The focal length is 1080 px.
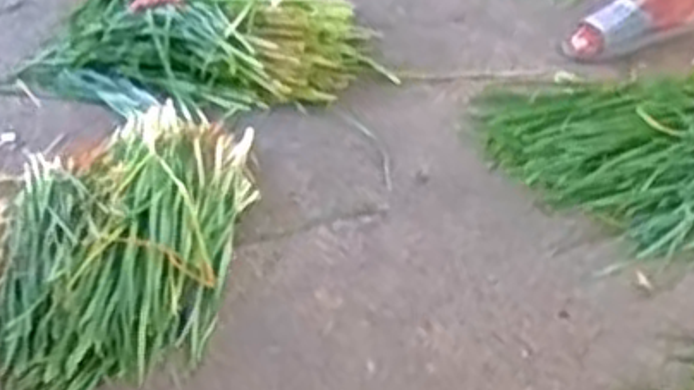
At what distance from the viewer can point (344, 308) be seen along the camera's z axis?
1305mm

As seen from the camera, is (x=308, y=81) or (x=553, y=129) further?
(x=308, y=81)

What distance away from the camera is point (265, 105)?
1729mm

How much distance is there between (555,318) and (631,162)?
0.312 metres

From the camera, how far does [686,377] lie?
1156mm

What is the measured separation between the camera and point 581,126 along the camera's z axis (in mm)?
1544

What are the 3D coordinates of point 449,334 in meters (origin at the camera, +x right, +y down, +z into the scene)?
(0.117, 0.159, 1.235)

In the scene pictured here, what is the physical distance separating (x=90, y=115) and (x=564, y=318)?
2.812ft

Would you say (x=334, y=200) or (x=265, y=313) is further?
(x=334, y=200)

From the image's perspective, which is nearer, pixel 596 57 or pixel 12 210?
pixel 12 210

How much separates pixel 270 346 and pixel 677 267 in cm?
49.8

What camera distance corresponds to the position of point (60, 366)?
123.4cm

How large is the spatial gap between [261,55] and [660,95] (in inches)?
24.41

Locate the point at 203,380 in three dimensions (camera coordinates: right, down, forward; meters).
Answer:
(-0.162, 0.210, 1.220)

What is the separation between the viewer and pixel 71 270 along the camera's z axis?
1.316 m

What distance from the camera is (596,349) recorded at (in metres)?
1.204

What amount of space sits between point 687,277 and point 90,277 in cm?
71.8

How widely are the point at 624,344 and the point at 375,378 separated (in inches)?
11.14

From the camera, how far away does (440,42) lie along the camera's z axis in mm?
1907

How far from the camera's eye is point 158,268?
131.4cm

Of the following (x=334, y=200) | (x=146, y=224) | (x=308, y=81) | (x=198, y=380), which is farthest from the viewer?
(x=308, y=81)

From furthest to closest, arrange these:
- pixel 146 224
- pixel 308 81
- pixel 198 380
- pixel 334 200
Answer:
pixel 308 81
pixel 334 200
pixel 146 224
pixel 198 380

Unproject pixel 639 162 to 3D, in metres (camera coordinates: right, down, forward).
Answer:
(0.393, -0.044, 1.443)
